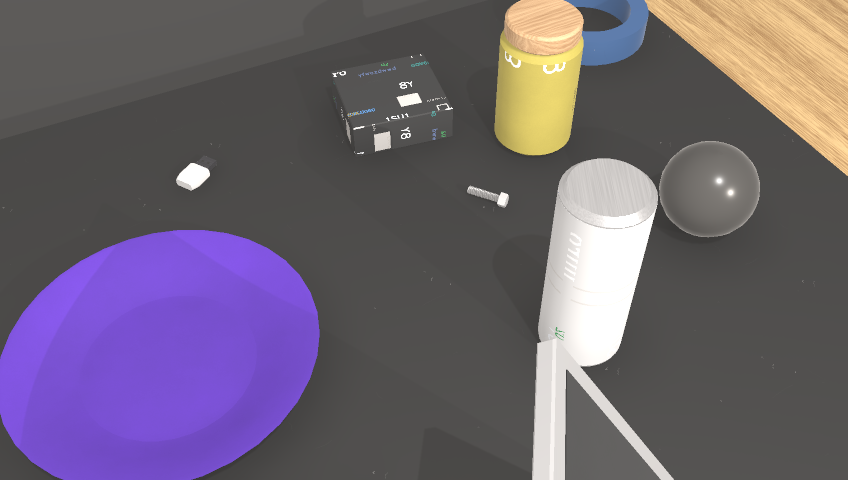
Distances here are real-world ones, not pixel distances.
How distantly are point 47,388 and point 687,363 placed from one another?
394 mm

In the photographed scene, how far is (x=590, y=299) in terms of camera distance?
1.629 feet

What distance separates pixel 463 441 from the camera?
0.515m

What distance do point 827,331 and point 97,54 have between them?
640 mm

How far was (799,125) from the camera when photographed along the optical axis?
214.4 centimetres

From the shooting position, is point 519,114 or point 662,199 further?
point 519,114

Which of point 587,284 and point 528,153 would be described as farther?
point 528,153

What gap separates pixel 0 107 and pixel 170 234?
0.982ft

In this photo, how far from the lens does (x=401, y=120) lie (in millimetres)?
671

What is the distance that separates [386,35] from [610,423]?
53.2 cm

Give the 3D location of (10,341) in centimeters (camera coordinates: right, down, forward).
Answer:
(-25.4, 6.2, 53.7)

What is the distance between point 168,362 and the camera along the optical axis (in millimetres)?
550

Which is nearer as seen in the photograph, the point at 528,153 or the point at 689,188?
the point at 689,188

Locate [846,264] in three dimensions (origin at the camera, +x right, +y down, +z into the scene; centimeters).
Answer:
(29.2, 1.7, 60.5)

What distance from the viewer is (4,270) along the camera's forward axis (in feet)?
1.997

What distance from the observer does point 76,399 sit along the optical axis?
0.531 m

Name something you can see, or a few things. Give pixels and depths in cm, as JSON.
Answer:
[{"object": "can", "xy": [595, 256], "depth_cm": 47.0}, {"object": "plug", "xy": [196, 173], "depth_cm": 66.2}]

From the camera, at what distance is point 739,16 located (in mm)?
2464
